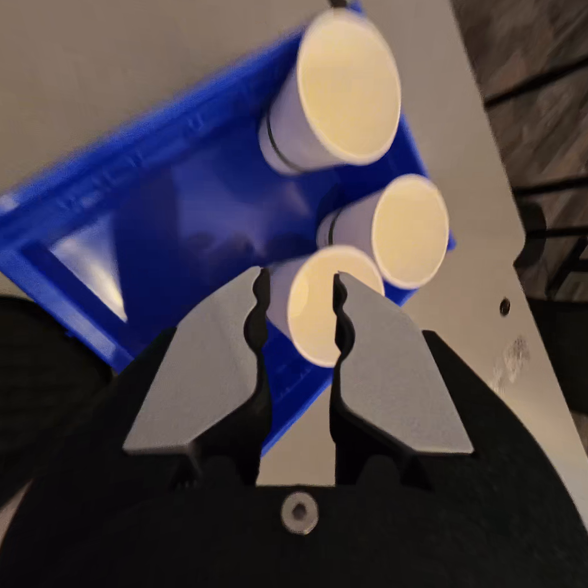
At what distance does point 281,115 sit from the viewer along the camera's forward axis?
237 mm

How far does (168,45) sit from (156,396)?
0.306 metres

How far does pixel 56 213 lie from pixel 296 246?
204mm

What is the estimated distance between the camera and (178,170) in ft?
0.895

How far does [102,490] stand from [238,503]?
0.025 metres

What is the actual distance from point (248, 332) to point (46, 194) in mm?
149

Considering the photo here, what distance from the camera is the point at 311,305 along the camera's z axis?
228 mm

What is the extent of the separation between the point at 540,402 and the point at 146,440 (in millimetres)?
893

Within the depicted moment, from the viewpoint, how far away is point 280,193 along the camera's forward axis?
0.318 meters

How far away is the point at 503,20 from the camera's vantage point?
1510mm

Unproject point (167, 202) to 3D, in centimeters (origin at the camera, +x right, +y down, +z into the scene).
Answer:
(-10.9, -8.0, 27.3)

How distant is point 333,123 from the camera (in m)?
0.221

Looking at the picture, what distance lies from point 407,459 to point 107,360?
22.3 cm

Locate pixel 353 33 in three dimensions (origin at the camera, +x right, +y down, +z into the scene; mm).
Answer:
(41, -179, 213)

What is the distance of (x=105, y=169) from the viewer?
184 millimetres

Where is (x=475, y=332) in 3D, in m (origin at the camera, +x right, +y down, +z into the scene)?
(0.329, 0.068, 0.547)

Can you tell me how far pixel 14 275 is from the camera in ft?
0.637

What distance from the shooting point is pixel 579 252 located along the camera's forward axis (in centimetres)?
202.8
